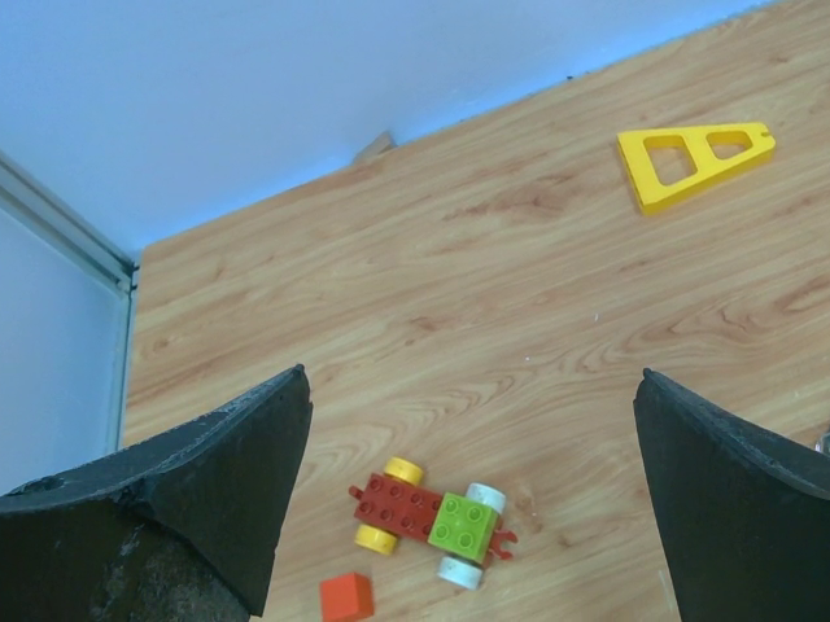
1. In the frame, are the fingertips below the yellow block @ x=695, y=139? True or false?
true
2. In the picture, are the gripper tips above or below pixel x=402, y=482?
above
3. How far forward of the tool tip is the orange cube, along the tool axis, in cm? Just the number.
0.7
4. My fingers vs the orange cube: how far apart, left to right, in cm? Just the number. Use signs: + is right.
-8.4
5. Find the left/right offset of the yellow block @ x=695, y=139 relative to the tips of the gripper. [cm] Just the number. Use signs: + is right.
19.7
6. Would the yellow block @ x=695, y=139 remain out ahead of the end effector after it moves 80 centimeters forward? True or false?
false
